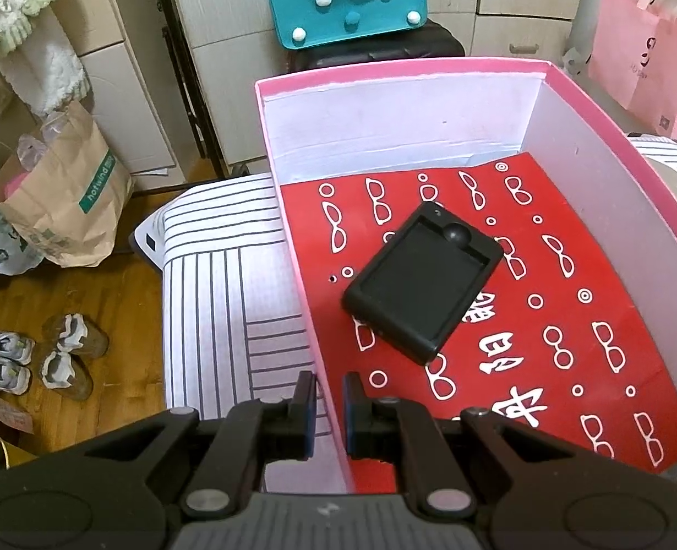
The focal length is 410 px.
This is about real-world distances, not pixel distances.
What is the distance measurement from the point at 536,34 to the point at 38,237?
1391 millimetres

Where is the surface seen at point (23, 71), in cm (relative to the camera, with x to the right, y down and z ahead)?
(-71.7, -48.0, 65.4)

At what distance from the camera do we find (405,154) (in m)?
0.28

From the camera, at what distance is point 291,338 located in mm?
245

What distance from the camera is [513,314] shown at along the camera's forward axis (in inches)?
8.95

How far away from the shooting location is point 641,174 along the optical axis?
0.19m

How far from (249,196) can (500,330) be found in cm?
20.7

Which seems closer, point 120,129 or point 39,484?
point 39,484

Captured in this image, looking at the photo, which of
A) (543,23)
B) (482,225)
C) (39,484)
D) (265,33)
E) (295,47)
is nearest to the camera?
(39,484)

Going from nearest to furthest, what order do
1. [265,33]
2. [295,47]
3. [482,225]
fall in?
[482,225], [295,47], [265,33]

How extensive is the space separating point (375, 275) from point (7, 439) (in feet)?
3.41

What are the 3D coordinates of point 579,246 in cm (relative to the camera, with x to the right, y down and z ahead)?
(16.6, -2.0, 24.9)

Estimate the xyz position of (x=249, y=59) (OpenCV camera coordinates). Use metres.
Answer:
(-0.204, -0.505, 0.854)

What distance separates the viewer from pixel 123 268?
43.84 inches

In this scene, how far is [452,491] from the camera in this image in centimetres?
6.1

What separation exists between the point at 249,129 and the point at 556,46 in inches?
36.90

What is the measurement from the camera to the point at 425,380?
212mm

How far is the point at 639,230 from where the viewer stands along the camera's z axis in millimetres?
204

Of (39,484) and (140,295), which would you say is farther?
(140,295)

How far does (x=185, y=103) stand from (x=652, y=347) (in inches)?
50.17

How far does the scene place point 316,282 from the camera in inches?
9.67

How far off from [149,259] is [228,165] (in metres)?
0.80

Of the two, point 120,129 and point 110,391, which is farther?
point 120,129
